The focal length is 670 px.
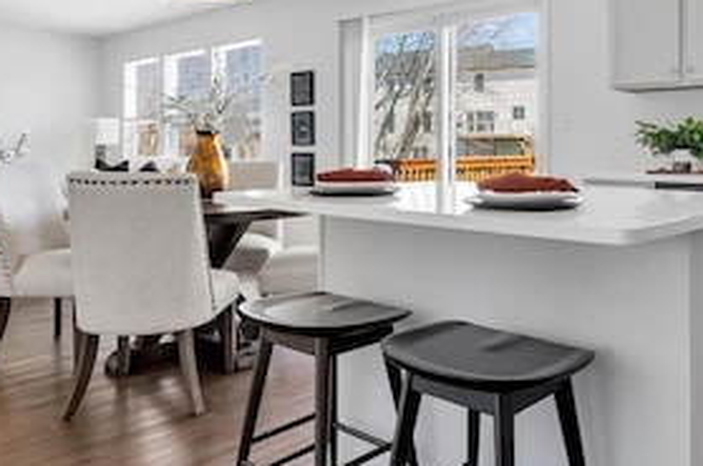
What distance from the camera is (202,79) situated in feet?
23.7

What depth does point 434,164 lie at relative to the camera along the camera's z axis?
4.85 metres

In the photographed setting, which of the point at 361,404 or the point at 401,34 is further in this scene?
the point at 401,34

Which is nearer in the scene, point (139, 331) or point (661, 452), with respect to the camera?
point (661, 452)

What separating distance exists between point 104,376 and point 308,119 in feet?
9.68

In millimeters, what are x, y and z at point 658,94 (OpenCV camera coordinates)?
(1705, -764, 3447)

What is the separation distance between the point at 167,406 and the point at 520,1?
3.04m

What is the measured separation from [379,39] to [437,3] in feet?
2.41

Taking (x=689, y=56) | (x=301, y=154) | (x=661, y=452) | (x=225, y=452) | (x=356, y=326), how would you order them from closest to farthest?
(x=661, y=452), (x=356, y=326), (x=225, y=452), (x=689, y=56), (x=301, y=154)

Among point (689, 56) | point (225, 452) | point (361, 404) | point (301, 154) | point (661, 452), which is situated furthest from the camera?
point (301, 154)

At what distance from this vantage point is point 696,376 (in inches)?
54.1

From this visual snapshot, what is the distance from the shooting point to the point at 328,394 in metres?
1.77

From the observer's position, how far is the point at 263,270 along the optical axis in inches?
138

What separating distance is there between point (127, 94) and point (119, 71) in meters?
0.30

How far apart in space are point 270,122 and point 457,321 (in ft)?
15.6

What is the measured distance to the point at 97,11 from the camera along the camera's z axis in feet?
23.1

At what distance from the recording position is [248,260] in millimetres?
3980

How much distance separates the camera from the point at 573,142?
3.90 metres

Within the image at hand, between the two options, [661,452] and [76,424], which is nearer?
[661,452]

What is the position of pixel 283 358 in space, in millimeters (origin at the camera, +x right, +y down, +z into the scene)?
(-299, 593, 3511)

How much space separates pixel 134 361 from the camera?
11.9 feet

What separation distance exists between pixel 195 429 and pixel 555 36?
288 cm

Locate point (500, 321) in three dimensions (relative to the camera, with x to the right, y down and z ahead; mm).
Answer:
(384, 214, 1696)
